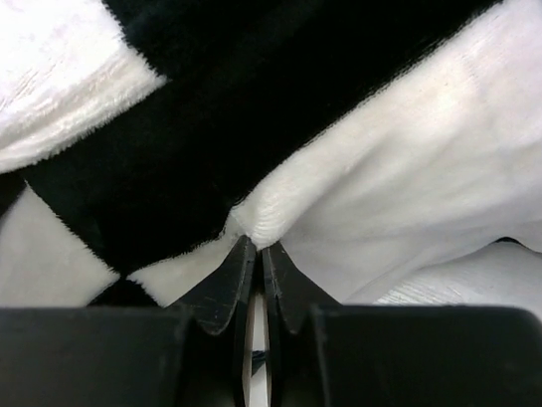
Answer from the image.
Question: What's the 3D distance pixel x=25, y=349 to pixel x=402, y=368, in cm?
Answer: 3.0 centimetres.

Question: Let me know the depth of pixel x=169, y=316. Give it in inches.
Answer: 1.3 inches.

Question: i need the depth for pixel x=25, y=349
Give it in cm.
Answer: 3.1 centimetres.

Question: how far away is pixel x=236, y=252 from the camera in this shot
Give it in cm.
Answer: 12.3 centimetres.

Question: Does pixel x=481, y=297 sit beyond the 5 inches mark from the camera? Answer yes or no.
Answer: Yes.

